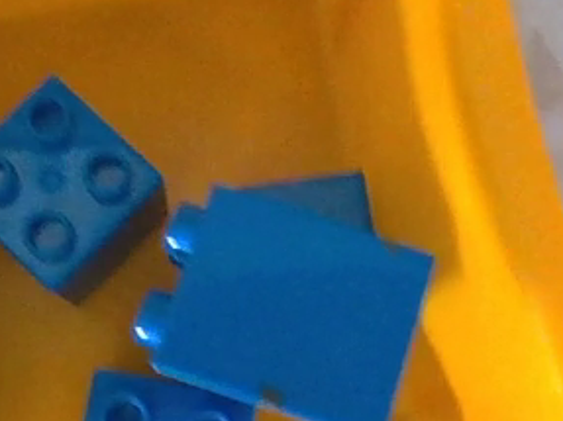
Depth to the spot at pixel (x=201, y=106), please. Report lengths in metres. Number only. 0.194
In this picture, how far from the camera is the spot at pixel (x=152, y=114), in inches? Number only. 7.6
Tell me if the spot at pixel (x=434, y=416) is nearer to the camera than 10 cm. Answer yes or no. no
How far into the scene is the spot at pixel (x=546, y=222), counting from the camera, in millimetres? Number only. 119
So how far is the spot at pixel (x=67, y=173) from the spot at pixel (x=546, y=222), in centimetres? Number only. 8.6
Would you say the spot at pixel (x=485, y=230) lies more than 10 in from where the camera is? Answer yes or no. no
